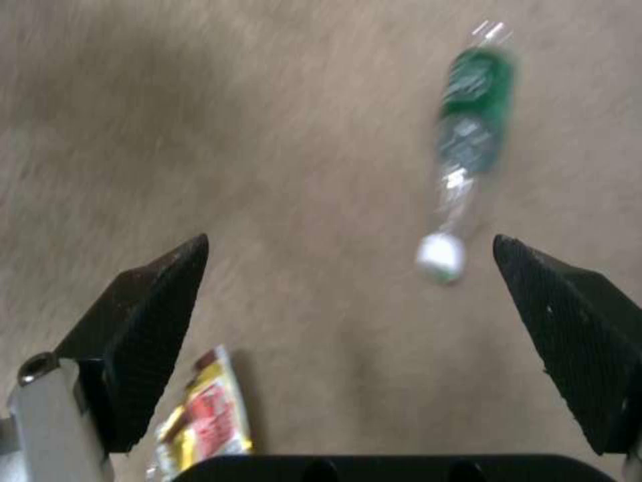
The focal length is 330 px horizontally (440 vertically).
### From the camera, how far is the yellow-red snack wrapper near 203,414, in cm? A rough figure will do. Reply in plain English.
Close to 26cm.

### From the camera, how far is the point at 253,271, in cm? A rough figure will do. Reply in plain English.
Close to 31cm.

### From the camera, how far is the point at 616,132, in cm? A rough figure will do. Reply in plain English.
Close to 36cm.

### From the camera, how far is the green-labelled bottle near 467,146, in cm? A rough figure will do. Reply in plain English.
Close to 31cm.

